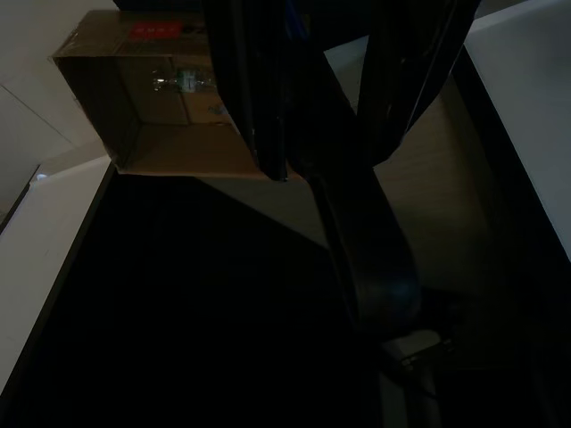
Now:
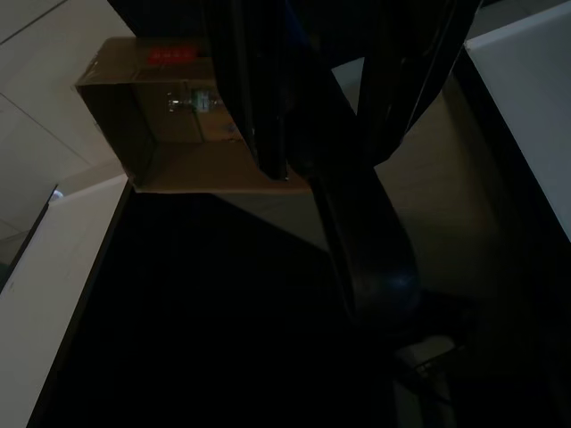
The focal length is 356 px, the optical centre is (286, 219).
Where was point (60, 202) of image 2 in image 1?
[41, 183]
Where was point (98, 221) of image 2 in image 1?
[79, 203]
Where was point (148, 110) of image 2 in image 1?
[133, 88]
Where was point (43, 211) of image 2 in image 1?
[23, 192]
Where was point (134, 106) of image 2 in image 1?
[118, 84]
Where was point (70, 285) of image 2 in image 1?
[48, 268]
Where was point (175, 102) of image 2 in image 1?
[160, 80]
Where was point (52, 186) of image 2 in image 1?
[34, 167]
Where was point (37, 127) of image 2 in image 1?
[16, 102]
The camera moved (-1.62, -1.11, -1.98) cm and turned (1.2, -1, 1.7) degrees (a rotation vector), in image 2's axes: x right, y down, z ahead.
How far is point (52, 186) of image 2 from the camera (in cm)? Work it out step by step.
Match in image 1: (34, 167)
Lens distortion: small
Corrected for the turn = (34, 167) rotated by (-1.2, 1, -1.7) degrees = (43, 182)
Disparity in x = 43 - 52 = -9 px, too small to triangulate
Estimated depth ≈ 100.7 cm
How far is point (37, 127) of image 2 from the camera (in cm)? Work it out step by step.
Match in image 1: (16, 102)
Lens distortion: small
Corrected for the turn = (16, 102) rotated by (-1.2, 1, -1.7) degrees = (24, 119)
Disparity in x = 24 - 37 = -13 px
Pixels from centre = 24 - 286 = -262 px
Depth = (focal length × move right - pixels from centre × move ahead) / disparity = (356 × (-1.62) - (-262) × (-1.98)) / (-13) = (-576.72 - 518.76) / (-13) = -1095.48 / (-13) = 84.3 cm
